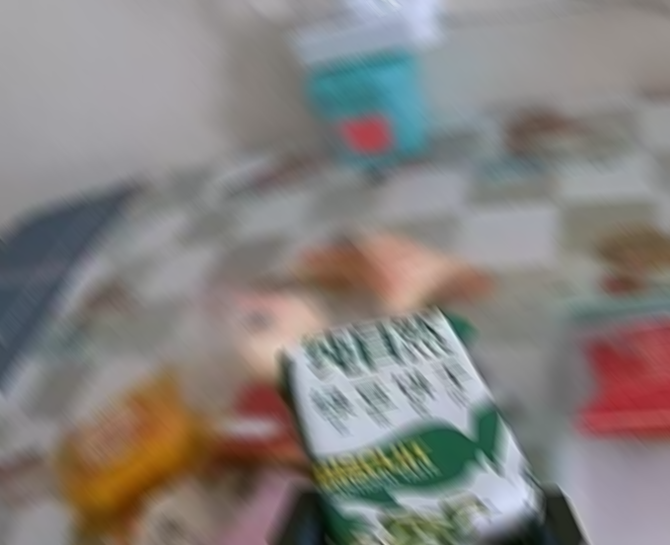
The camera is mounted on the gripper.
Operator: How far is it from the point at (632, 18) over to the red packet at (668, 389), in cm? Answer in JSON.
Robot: {"value_cm": 35.4}
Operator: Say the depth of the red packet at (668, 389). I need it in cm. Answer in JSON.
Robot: {"value_cm": 20.2}
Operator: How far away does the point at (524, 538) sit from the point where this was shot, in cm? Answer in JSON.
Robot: {"value_cm": 9.8}
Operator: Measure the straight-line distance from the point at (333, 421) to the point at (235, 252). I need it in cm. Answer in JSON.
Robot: {"value_cm": 38.1}
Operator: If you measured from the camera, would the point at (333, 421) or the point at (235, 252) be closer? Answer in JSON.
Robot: {"value": "point at (333, 421)"}
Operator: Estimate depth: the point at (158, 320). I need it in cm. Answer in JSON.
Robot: {"value_cm": 45.6}
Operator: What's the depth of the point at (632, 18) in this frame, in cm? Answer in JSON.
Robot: {"value_cm": 42.1}
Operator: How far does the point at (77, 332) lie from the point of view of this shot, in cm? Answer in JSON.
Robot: {"value_cm": 49.3}
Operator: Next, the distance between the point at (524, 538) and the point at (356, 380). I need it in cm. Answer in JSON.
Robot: {"value_cm": 4.6}
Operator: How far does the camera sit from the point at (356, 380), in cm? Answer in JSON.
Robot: {"value_cm": 12.3}
